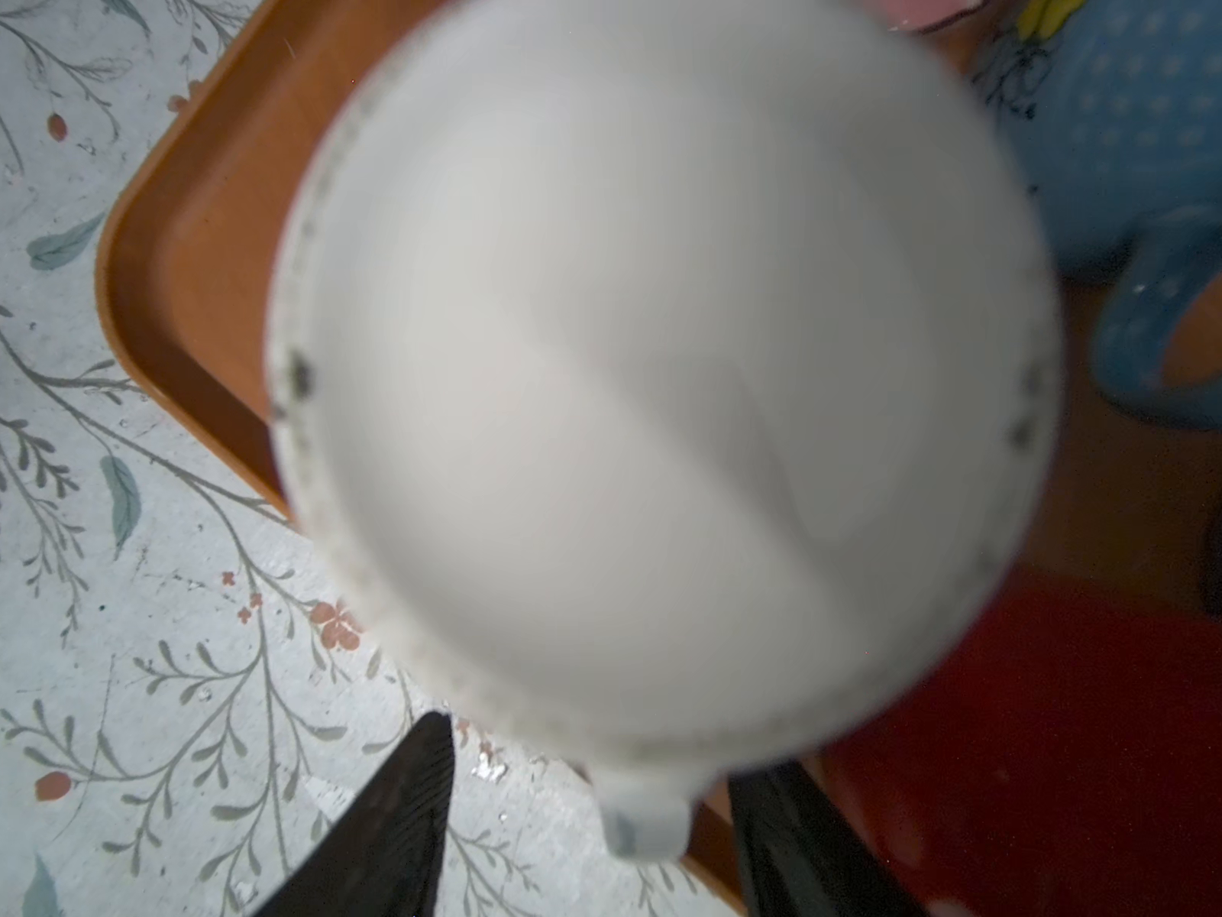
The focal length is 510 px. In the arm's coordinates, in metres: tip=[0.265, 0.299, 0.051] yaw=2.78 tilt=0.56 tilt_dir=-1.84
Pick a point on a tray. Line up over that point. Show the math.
Tray: pixel (193, 227)
Going straight down, the gripper lands at: (594, 666)
Offset right in the picture ≈ -0.113 m
Offset up in the picture ≈ 0.113 m
Picture right, in the arm's axes = (cos(yaw), sin(yaw)) = (cos(2.78), sin(2.78)) = (-0.935, 0.354)
Picture up, in the arm's axes = (-sin(yaw), cos(yaw)) = (-0.354, -0.935)
Move = offset right * picture right + offset up * picture up = -0.113 * (-0.935, 0.354) + 0.113 * (-0.354, -0.935) = (0.066, -0.146) m
New position = tip + move = (0.265, 0.299) + (0.066, -0.146) = (0.331, 0.153) m
Length of the move = sqrt(0.066^2 + (-0.146)^2) = 0.160 m
Lined up already (within 0.02 m)? 0.160 >= 0.02, so no
